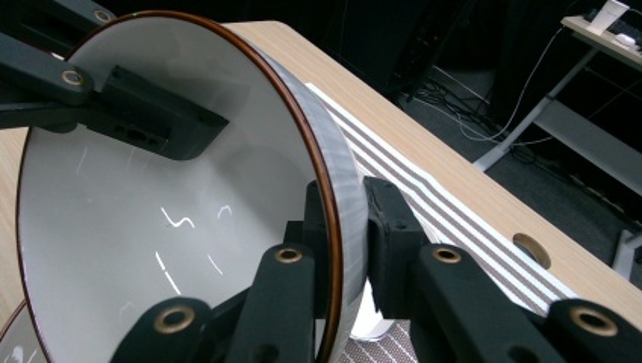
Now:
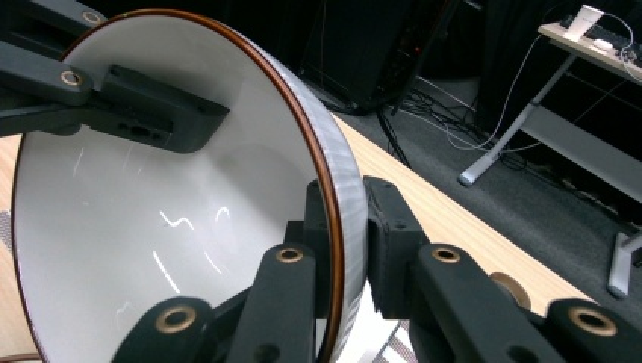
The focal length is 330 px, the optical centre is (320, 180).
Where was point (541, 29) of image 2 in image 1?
[565, 21]
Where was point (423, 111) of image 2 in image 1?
[437, 100]
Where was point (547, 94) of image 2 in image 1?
[563, 88]
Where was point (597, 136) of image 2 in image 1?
[610, 133]
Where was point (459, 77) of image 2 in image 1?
[475, 69]
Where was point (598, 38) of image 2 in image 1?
[621, 33]
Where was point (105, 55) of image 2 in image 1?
moved
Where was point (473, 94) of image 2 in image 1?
[487, 86]
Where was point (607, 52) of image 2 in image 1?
[630, 47]
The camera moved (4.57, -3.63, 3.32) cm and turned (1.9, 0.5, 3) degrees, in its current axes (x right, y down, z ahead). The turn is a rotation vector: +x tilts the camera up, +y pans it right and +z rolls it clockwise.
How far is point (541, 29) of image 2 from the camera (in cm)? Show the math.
Same point in image 1: (565, 21)
Lens distortion: small
Without the rotation = (565, 21) rotated by (-1.9, -0.5, -3) degrees = (549, 23)
Shift in x = 549 - 541 = 8 px, too small to triangulate
Depth ≈ 118.4 cm
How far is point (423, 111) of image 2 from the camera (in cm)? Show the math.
Same point in image 1: (437, 100)
Lens distortion: small
Without the rotation = (437, 100) rotated by (-1.9, -0.5, -3) degrees = (429, 106)
Shift in x = 429 - 423 = 6 px, too small to triangulate
Depth ≈ 208.4 cm
